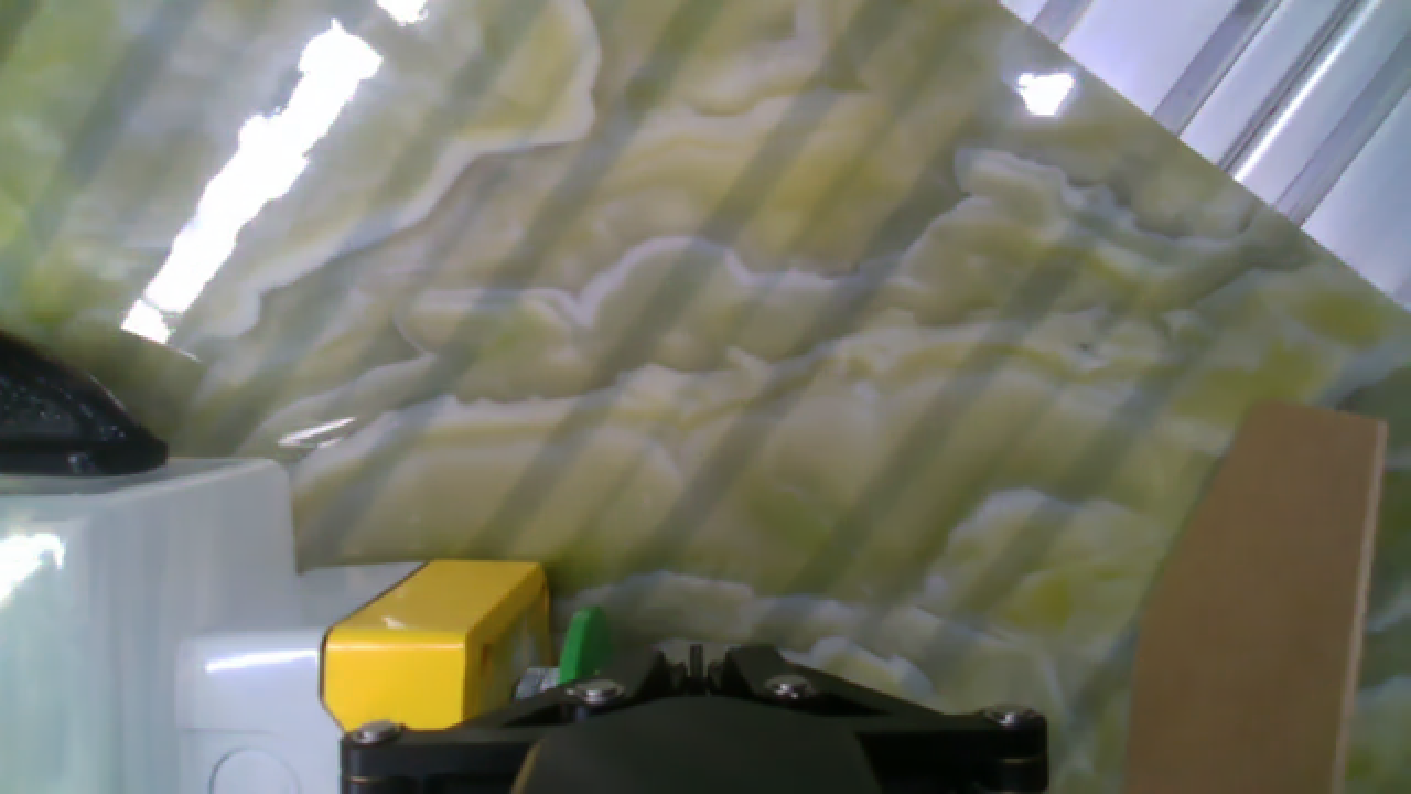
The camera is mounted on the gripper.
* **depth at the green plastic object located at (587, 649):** 23.7 cm
